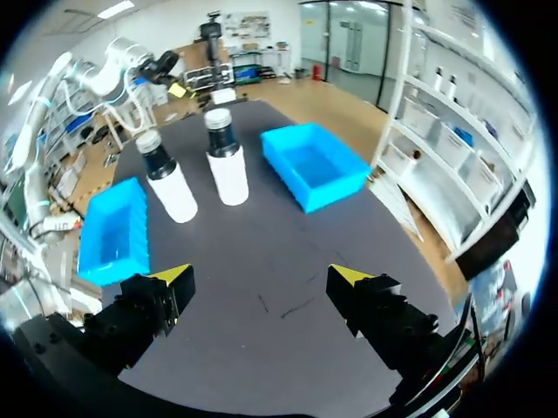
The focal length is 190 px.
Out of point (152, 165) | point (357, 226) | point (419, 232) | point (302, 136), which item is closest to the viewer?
point (152, 165)

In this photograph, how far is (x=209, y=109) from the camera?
2.188 metres

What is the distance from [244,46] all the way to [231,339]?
4678mm

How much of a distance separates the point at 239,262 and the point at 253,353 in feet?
0.536

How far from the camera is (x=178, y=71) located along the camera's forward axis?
2786 mm

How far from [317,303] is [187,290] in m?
0.245

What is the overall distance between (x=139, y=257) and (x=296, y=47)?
5.268m

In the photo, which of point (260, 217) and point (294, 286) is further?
point (260, 217)

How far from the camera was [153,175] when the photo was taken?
0.837 feet

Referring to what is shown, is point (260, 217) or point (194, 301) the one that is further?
point (260, 217)

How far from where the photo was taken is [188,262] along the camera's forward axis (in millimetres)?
308

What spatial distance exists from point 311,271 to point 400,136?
1673 mm

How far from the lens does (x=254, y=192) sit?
0.414m

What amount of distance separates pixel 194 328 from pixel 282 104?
2876mm

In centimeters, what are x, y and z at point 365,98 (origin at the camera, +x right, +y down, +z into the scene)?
(193.8, -210.0, 287.1)

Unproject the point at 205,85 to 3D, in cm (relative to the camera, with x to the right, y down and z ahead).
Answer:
(-117.9, -220.7, 278.3)

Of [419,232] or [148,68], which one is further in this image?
[419,232]

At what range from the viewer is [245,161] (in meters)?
0.487

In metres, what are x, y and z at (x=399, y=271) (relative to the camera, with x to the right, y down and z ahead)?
(0.265, 0.137, 0.285)

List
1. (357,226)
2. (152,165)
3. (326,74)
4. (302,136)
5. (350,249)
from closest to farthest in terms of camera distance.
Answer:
1. (152,165)
2. (350,249)
3. (357,226)
4. (302,136)
5. (326,74)

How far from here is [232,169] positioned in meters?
0.316

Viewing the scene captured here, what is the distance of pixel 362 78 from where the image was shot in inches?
104.60

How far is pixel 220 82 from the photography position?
6.903 feet
